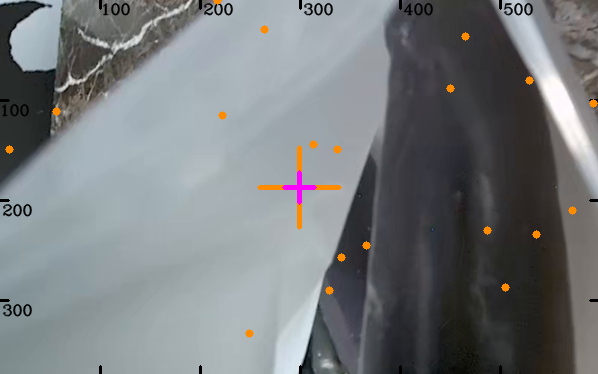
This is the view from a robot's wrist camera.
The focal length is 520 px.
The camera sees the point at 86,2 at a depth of 22.4 in.
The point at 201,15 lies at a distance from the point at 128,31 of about 4.9 in.
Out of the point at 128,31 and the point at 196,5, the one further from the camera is the point at 128,31.
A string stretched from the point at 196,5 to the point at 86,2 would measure 8.0 in.
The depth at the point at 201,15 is 15.6 in.
